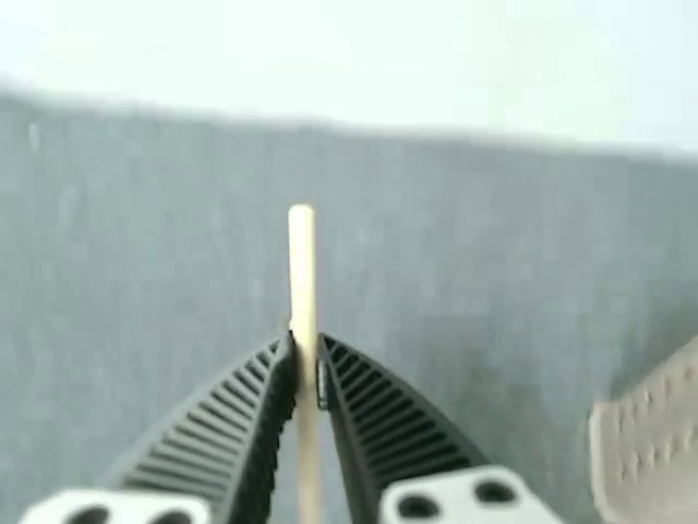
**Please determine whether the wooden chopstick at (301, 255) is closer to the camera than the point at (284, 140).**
Yes.

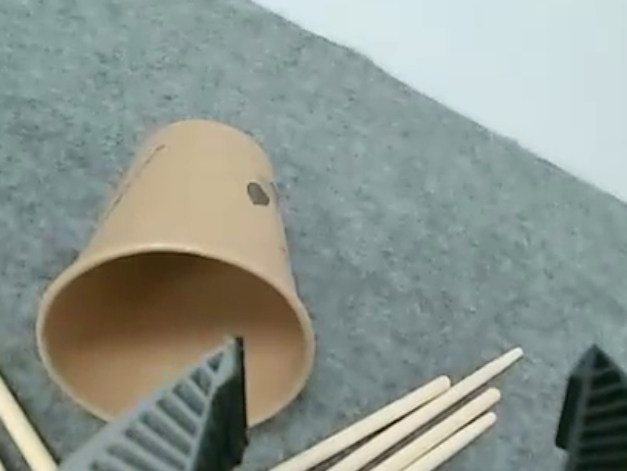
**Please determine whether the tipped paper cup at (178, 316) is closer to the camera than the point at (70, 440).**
No.

